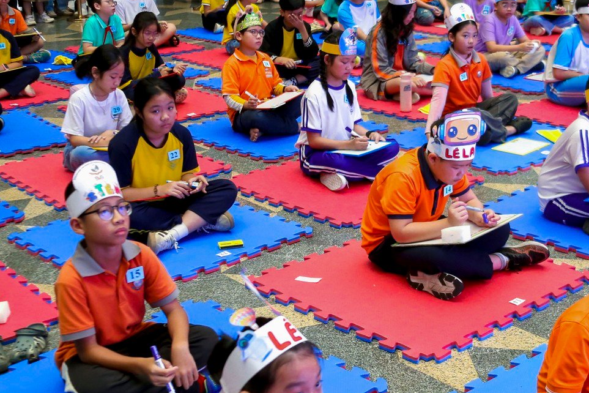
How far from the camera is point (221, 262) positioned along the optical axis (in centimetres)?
641

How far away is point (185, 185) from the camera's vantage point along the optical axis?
6595 millimetres

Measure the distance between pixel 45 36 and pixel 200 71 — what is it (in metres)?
3.47

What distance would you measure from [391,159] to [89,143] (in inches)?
98.8

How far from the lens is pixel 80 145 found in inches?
313

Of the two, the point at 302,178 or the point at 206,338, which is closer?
the point at 206,338

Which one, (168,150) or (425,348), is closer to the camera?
(425,348)

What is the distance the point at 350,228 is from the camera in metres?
6.87

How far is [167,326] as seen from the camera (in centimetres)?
464

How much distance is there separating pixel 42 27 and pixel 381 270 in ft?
34.3

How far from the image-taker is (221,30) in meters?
14.2

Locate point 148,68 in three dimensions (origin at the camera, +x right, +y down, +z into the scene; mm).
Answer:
(-1502, -1333, 9957)

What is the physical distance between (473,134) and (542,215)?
1872 millimetres

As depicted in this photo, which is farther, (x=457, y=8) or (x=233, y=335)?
(x=457, y=8)

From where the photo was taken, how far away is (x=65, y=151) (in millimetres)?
8227

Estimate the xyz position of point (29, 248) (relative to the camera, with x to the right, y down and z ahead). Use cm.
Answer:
(-183, 37, 675)

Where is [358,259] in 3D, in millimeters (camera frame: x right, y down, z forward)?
(432, 421, 6231)

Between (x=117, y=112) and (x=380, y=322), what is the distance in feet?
12.2

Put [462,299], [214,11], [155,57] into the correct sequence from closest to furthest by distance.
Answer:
[462,299], [155,57], [214,11]

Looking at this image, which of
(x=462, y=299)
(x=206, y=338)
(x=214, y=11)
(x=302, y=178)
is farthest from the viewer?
(x=214, y=11)

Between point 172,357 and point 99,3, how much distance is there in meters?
6.93

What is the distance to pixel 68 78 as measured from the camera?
1181 cm

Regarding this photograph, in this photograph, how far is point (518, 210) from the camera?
23.2ft
